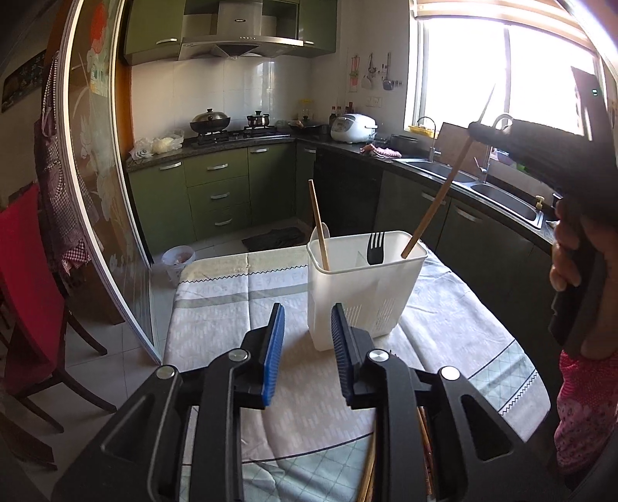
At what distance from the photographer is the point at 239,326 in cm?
36.3

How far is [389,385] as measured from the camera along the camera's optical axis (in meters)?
0.062

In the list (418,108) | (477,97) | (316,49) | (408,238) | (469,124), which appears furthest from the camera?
(316,49)

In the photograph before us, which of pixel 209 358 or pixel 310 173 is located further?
pixel 310 173

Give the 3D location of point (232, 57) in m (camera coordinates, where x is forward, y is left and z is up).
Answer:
(1.401, 0.618, 1.624)

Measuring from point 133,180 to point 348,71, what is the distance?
6.344 feet

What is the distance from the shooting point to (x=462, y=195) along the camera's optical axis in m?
0.788

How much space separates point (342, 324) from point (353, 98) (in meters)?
2.154

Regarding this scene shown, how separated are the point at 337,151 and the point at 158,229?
4.446 feet

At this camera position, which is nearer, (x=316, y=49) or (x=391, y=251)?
(x=391, y=251)

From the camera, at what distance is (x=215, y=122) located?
4.834 ft

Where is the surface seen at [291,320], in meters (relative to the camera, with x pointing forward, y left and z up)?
(0.380, 0.025, -0.110)

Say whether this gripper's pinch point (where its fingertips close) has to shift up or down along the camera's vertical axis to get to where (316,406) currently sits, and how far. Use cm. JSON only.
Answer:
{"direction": "down", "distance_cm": 16.2}

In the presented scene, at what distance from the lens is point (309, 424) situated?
0.782ft

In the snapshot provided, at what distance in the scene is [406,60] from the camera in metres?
1.181

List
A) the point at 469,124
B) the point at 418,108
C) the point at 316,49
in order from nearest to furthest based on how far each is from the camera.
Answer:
the point at 469,124, the point at 418,108, the point at 316,49

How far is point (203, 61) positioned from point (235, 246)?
5.492 feet

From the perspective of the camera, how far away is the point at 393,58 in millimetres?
1255

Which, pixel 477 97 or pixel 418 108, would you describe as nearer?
pixel 477 97

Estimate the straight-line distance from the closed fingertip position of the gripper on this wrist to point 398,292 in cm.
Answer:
19.9

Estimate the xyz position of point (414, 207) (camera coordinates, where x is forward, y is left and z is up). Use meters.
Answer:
(1.023, -0.502, 0.215)

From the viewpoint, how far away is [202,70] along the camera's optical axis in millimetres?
1437

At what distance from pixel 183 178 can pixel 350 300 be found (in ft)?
5.131

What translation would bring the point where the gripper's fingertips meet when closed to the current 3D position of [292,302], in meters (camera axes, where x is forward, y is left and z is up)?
(0.283, 0.026, -0.053)

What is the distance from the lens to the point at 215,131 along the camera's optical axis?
1.565 metres

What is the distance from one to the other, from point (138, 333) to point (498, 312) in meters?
1.546

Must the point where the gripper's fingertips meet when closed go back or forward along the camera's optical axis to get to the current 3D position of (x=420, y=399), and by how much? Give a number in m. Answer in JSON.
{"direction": "back", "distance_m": 0.066}
